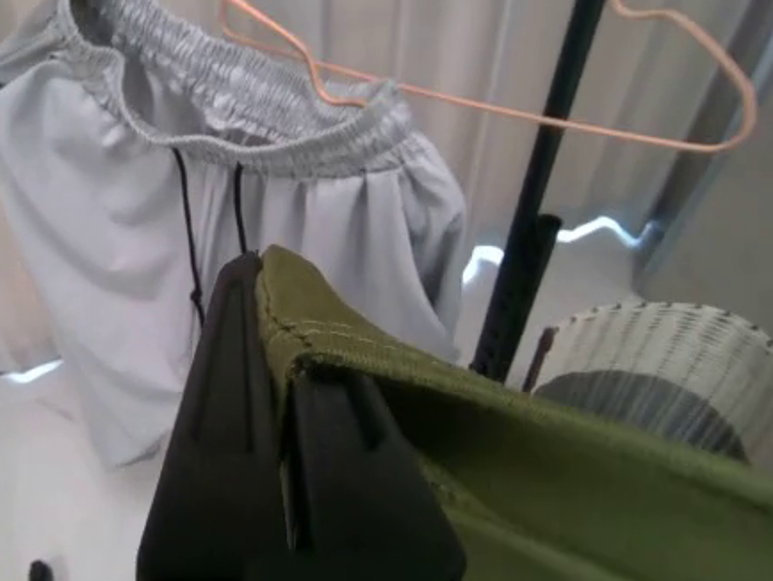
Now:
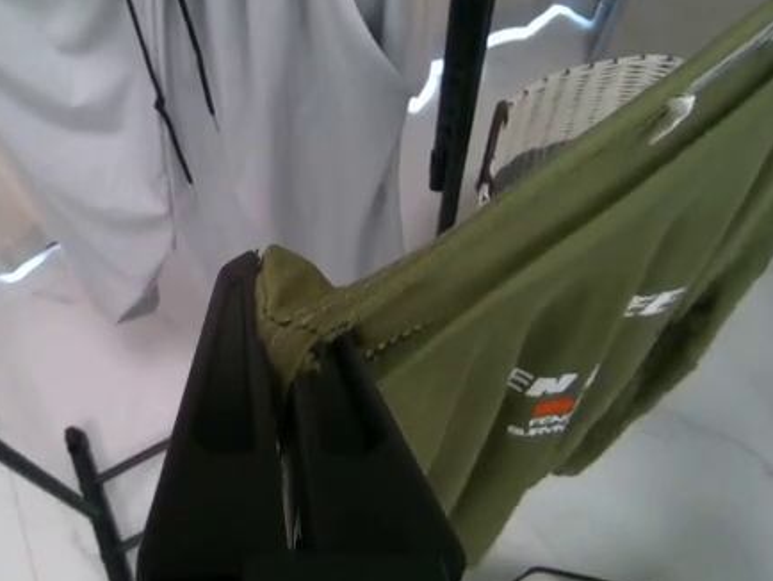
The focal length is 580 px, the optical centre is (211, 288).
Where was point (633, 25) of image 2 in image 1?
[686, 261]
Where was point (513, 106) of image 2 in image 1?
[560, 330]
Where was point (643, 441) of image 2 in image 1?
out of view
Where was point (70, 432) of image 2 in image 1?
[36, 566]
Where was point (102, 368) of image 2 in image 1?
[87, 499]
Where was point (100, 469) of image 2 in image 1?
out of view
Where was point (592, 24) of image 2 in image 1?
[639, 242]
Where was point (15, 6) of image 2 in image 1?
[75, 174]
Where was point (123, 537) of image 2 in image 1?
out of view
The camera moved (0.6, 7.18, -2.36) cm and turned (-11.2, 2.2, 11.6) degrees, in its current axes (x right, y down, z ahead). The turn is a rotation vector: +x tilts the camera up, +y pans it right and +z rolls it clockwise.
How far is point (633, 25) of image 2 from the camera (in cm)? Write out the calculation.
Same point in image 1: (686, 261)
Lens distortion: too large to triangulate
Estimated depth: about 139.7 cm
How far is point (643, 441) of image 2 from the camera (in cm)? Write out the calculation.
Same point in image 1: out of view, so can't triangulate
Estimated depth: about 96.4 cm
